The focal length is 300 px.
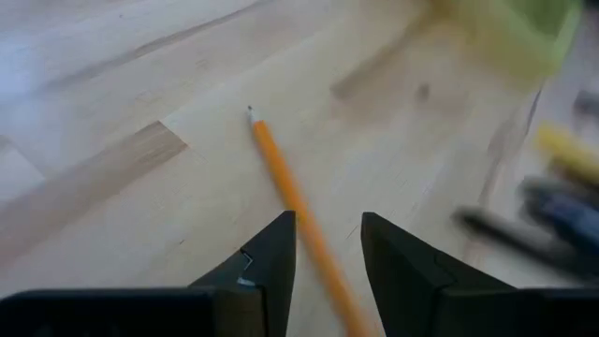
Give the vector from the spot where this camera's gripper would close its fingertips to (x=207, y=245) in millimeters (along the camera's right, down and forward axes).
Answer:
(-50, 12, 17)

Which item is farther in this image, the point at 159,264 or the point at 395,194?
the point at 395,194

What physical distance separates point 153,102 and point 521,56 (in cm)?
35.0

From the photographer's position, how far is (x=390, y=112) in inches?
8.10

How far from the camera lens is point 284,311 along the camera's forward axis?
0.267 feet

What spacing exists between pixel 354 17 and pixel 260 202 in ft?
0.664

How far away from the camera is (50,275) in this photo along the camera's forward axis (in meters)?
0.107

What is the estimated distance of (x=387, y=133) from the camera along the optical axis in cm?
19.4

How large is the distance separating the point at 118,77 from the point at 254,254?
0.474 feet

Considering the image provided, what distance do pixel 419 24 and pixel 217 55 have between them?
205mm

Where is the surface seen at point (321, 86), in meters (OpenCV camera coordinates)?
(0.013, -0.057, 0.202)

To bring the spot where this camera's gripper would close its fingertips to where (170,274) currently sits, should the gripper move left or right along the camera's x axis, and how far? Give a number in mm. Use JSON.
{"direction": "left", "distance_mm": 61}

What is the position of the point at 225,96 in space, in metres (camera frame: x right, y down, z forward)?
(-0.044, -0.043, 0.175)

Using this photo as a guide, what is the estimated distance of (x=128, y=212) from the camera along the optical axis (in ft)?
0.414

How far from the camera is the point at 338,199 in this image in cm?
15.7

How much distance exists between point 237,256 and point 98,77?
0.146 metres

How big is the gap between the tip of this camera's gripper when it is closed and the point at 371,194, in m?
0.061

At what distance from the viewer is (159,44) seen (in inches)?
7.23

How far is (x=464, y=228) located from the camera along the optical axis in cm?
16.7

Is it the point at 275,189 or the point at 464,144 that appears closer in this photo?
the point at 275,189

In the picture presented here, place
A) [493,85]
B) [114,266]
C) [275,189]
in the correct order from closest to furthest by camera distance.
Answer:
[114,266]
[275,189]
[493,85]

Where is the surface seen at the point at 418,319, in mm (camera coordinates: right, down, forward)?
(25, 32, 65)

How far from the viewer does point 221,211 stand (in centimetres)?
13.7

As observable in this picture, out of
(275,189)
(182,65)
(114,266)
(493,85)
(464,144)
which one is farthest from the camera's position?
(493,85)

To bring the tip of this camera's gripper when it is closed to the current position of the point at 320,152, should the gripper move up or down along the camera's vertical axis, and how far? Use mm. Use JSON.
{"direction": "up", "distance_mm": 30}
